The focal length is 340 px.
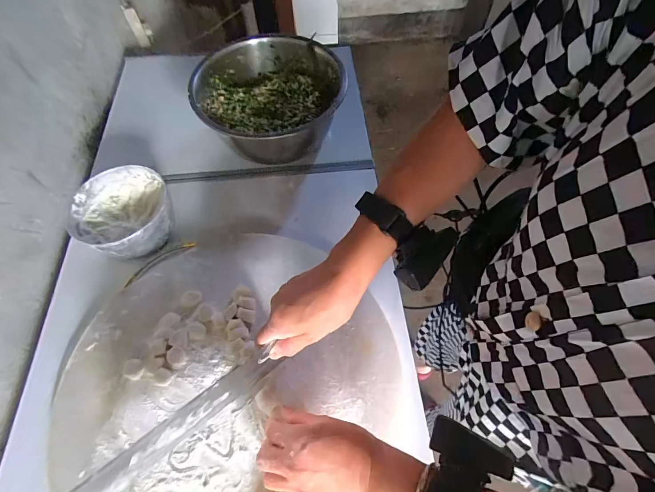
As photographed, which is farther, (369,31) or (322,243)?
(369,31)

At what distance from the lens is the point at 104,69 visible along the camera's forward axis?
0.822m

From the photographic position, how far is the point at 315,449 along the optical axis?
0.338m

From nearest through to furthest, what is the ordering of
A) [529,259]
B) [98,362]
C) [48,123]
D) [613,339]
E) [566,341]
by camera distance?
[613,339]
[566,341]
[529,259]
[98,362]
[48,123]

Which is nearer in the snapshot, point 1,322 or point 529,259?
point 529,259

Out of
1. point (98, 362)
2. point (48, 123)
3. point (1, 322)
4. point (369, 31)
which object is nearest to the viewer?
point (98, 362)

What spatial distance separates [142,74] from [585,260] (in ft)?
2.945

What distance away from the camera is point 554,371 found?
0.814 ft

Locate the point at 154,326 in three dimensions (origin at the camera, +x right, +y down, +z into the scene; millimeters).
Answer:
(-241, 111, 478)

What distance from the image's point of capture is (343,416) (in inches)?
16.89

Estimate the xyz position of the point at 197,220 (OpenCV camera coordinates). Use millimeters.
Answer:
(-220, -43, 583)

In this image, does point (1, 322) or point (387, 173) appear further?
point (1, 322)

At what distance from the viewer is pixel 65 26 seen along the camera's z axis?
70.9 cm

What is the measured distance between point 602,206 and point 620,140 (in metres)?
0.037

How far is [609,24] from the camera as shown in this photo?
19.7cm

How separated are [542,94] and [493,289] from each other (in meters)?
0.175

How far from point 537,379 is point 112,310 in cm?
52.7

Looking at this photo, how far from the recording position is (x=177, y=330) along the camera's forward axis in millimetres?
472

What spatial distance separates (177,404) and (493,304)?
393mm

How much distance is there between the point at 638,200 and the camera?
0.185 metres

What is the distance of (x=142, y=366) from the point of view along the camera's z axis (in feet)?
1.493

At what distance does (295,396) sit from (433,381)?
3.134 ft

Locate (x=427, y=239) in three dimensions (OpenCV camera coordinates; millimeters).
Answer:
(100, -6, 344)
